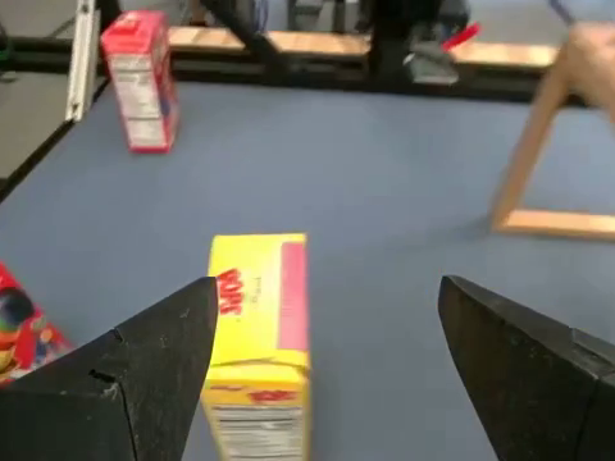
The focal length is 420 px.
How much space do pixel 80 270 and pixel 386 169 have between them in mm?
298

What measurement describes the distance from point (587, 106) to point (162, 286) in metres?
0.542

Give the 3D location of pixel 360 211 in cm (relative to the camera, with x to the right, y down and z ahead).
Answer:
(4.9, -1.7, 38.7)

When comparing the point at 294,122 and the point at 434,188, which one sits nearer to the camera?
the point at 434,188

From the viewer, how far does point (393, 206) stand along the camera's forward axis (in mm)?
391

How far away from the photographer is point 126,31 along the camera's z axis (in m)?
0.367

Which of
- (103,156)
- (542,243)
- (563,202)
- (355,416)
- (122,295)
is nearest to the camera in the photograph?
(355,416)

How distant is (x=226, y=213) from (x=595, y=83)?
28.6cm

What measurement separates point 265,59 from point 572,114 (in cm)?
38.5

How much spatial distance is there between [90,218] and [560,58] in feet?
1.283

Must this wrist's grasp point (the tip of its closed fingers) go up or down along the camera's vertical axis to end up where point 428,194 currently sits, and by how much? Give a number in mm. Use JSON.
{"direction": "up", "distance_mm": 53}

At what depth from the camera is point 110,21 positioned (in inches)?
20.33

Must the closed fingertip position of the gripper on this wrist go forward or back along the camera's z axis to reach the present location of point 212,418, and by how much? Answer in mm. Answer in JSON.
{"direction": "forward", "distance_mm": 64}

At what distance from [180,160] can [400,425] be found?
328 millimetres

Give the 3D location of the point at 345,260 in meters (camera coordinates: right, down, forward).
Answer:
(0.031, 0.025, 0.346)

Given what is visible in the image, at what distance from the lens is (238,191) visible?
40.6cm

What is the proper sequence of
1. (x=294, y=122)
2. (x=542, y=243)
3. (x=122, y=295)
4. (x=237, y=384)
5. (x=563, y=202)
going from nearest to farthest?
(x=237, y=384) → (x=122, y=295) → (x=542, y=243) → (x=563, y=202) → (x=294, y=122)

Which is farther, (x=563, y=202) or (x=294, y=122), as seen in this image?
(x=294, y=122)

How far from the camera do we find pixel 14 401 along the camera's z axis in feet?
0.128

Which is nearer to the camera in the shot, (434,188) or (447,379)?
(447,379)

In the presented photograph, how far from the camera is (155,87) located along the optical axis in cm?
39.3

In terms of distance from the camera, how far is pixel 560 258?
351 mm

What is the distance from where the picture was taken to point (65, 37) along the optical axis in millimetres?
620

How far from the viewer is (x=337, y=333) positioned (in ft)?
0.980

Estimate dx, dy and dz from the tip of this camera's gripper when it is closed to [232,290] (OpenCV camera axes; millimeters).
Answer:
(-39, 6, 59)

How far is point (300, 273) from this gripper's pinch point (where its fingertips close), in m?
0.072

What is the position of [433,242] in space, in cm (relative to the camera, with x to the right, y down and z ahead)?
(10.8, 1.0, 36.0)
